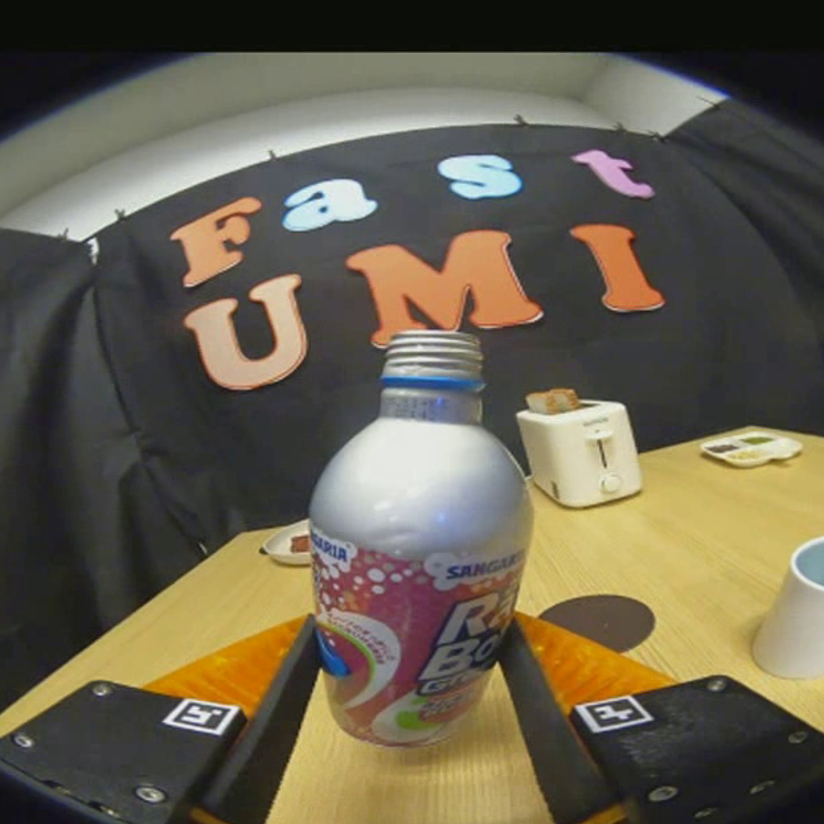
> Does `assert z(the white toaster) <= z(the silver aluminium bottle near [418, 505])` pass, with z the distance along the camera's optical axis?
No.
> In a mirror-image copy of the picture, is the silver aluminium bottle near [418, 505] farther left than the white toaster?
No.
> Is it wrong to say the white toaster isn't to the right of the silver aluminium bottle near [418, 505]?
Yes.
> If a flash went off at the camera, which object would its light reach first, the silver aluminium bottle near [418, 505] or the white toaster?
The silver aluminium bottle.
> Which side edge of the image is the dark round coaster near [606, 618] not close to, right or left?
Left.
